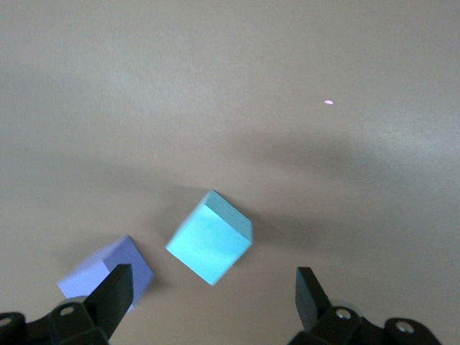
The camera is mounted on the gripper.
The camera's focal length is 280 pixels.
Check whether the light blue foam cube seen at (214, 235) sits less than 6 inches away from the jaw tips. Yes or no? yes
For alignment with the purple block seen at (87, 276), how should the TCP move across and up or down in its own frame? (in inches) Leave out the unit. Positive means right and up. (-5.4, -2.0)
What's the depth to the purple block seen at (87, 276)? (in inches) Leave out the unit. 11.0
